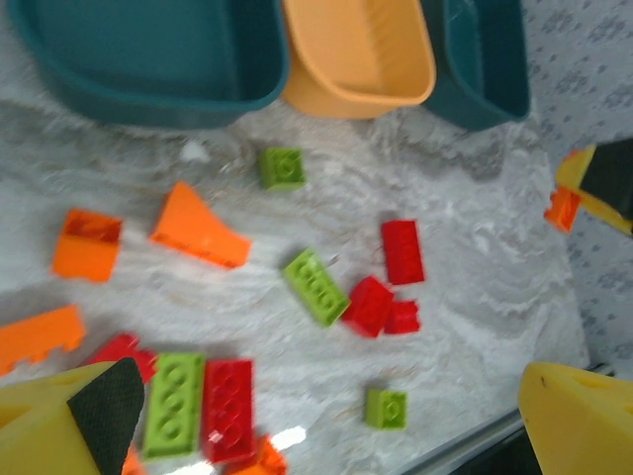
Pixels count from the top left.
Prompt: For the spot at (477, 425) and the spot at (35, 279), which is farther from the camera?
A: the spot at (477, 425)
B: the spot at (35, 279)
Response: A

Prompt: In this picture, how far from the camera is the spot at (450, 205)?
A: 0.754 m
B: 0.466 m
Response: B

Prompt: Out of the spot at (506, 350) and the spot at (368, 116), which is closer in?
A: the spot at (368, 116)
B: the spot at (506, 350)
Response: A

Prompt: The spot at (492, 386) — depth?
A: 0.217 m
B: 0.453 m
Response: B

